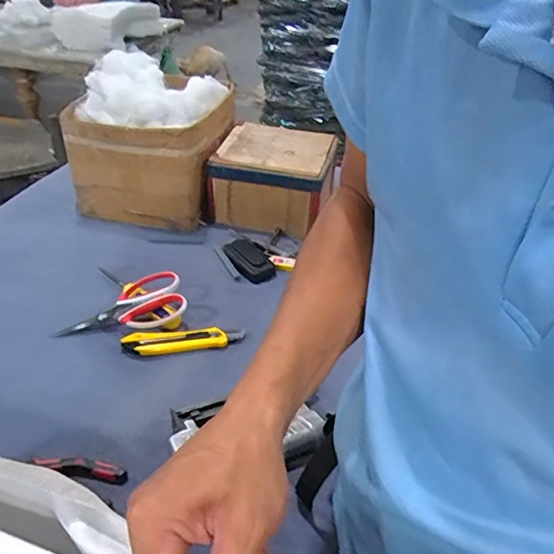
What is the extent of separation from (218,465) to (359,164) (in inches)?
9.92

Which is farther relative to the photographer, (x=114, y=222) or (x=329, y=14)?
(x=329, y=14)

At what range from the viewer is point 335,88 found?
0.366 m

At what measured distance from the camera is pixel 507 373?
0.768ft

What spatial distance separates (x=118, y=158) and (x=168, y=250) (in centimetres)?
20.9

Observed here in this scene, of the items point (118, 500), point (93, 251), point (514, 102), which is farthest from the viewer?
point (93, 251)

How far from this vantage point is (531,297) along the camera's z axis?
0.669 ft

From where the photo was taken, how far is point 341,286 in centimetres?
36.0

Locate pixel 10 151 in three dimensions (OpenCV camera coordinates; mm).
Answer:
(-1027, -484, 1973)

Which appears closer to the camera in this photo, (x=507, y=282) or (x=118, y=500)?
(x=507, y=282)

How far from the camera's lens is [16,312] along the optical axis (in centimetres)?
73.5

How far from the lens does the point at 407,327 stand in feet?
1.020

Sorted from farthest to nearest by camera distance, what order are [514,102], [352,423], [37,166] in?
[37,166], [352,423], [514,102]

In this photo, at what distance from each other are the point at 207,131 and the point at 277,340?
0.675 metres

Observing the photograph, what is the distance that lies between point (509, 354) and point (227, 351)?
0.511m

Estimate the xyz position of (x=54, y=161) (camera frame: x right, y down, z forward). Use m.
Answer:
(-0.902, -0.468, 2.083)

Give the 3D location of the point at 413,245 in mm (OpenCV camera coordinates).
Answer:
(77, -17, 288)

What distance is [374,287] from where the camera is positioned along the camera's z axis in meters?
0.358

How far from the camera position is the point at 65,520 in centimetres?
30.9

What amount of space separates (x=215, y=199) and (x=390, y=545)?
73.1cm

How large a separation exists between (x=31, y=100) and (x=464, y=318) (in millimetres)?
2721

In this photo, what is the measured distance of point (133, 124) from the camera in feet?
2.950

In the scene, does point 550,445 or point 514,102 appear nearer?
point 514,102
